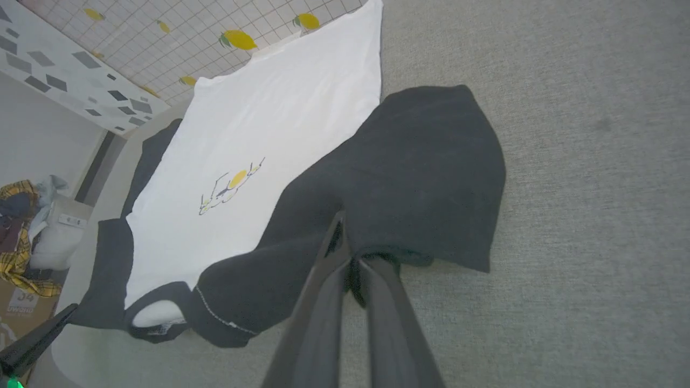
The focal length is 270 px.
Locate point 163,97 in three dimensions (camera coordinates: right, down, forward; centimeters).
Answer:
(-82.8, -44.2, 119.4)

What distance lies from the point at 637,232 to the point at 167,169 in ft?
1.604

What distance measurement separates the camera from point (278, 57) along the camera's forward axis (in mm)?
391

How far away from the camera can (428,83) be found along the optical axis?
23.1 centimetres

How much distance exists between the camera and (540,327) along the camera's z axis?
0.130 m

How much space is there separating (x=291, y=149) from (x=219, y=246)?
120 mm

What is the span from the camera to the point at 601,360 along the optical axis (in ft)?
0.378

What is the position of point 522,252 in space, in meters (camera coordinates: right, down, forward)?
(0.102, 0.034, 0.151)

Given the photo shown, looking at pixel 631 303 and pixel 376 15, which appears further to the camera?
pixel 376 15

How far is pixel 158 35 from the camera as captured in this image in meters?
0.904

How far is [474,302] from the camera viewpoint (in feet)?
0.485

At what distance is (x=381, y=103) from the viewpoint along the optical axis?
22.6 cm

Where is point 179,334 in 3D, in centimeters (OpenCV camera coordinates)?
(-15.9, 13.6, 25.1)

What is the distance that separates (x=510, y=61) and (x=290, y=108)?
221 mm

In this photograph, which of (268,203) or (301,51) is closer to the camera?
(268,203)

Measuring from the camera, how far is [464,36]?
0.236 meters

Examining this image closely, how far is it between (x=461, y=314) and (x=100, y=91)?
5.428ft

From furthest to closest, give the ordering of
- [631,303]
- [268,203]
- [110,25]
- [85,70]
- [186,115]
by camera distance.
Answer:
1. [85,70]
2. [110,25]
3. [186,115]
4. [268,203]
5. [631,303]

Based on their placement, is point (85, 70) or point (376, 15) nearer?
point (376, 15)

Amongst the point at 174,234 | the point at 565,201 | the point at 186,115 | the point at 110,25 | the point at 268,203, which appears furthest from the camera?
the point at 110,25

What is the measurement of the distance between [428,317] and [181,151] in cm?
39.9

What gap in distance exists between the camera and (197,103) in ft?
1.475

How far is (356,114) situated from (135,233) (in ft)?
1.090
